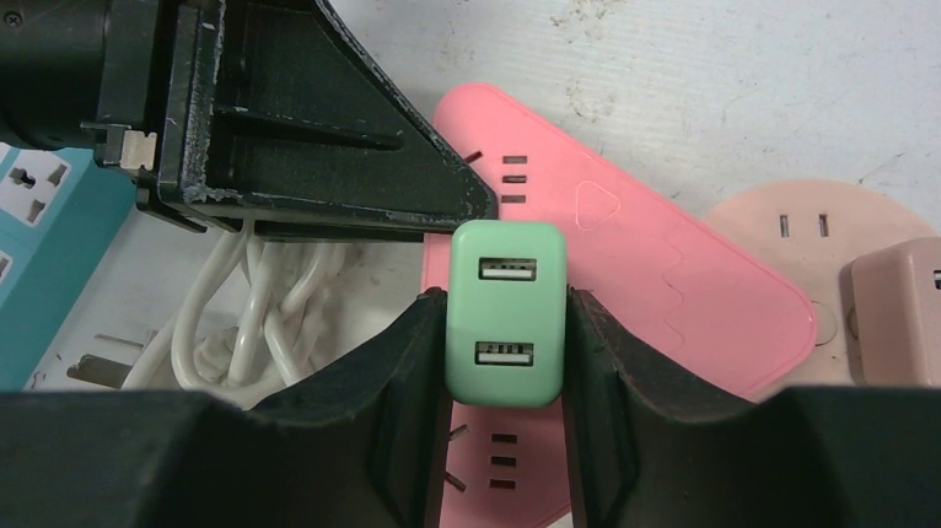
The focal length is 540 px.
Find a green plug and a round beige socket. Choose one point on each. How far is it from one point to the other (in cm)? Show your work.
Green plug: pixel (507, 269), depth ≈ 11.7 cm
Round beige socket: pixel (808, 224), depth ≈ 18.0 cm
Difference in the image plane ≈ 10.2 cm
Depth difference = 18.0 - 11.7 = 6.3 cm
Total distance = √(difference in the image plane² + depth difference²) = √(10.2² + 6.3²) = 12.0 cm
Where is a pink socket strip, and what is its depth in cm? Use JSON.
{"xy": [695, 297], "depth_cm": 15.1}
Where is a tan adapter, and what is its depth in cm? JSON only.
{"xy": [939, 294], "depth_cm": 14.2}
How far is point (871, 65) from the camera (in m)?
0.22
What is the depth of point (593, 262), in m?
0.16
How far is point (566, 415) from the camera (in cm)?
13.8
